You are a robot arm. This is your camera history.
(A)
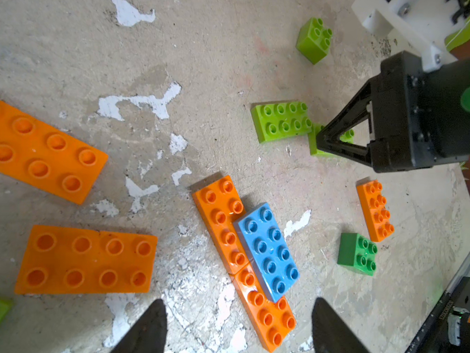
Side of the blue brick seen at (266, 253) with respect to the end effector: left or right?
Right.
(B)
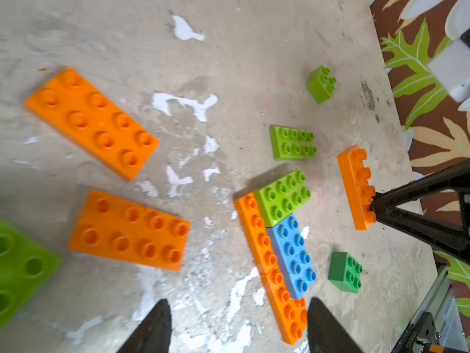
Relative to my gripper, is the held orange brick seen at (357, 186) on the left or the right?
Right.
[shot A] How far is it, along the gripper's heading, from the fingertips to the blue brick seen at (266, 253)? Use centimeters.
7.5 cm.
